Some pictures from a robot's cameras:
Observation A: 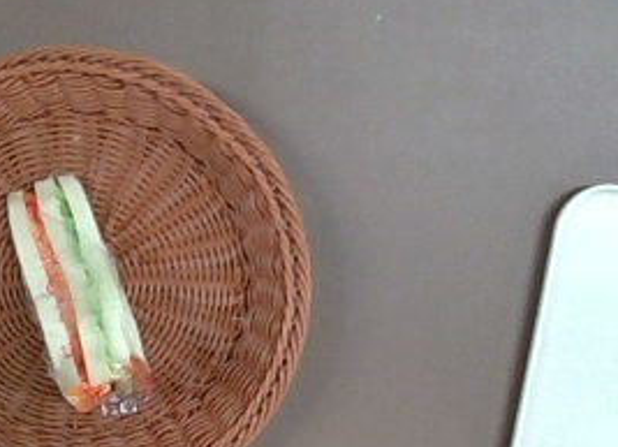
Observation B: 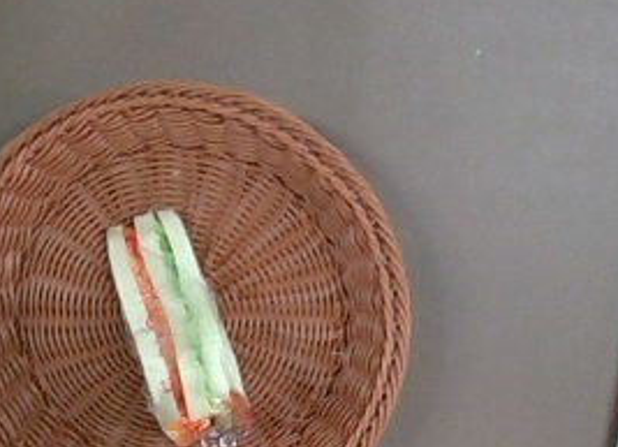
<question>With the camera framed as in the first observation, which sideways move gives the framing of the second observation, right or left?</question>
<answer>left</answer>
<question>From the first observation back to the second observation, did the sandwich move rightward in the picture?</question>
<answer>yes</answer>
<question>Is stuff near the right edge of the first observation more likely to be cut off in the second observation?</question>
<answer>yes</answer>
